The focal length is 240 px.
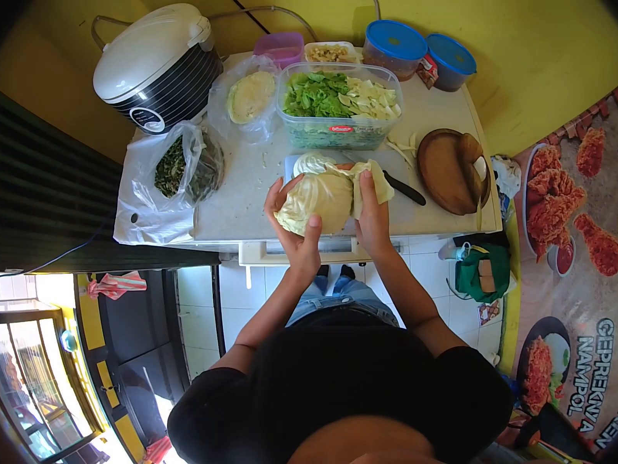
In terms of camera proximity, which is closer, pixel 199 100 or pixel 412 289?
pixel 412 289

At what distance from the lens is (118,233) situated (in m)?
0.432

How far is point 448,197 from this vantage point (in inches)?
16.33

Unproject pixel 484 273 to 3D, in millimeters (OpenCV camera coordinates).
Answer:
(1003, 242, 1072)

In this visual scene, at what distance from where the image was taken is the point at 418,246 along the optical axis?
52.46 inches

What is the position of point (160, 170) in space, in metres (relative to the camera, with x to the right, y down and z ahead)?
(-0.308, -0.125, 0.409)

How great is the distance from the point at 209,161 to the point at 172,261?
2.068 feet

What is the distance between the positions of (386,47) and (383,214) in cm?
39.2

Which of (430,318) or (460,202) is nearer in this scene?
(430,318)

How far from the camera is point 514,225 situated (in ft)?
3.848

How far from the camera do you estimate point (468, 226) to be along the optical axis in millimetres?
424

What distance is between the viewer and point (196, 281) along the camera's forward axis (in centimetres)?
133.9

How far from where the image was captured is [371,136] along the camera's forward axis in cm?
38.7

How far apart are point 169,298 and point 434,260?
1.633 meters

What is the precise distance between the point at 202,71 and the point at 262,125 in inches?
6.93

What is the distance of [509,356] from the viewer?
104.4 centimetres

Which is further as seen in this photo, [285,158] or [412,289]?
[285,158]

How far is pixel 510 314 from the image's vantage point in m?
1.150

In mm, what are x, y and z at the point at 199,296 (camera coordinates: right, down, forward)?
(-686, 405, 1337)

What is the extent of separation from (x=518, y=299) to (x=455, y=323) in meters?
0.509

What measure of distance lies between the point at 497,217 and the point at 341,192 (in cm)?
42.8
